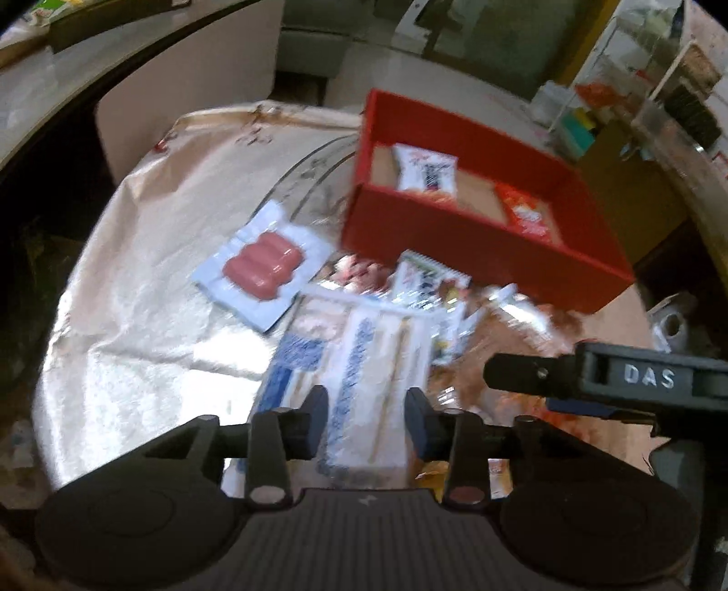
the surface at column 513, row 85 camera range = 1453mm
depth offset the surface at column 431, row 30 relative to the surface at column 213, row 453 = 1215mm
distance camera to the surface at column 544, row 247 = 236mm
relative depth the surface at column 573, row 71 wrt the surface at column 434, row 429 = 1025mm
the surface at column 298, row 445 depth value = 97mm
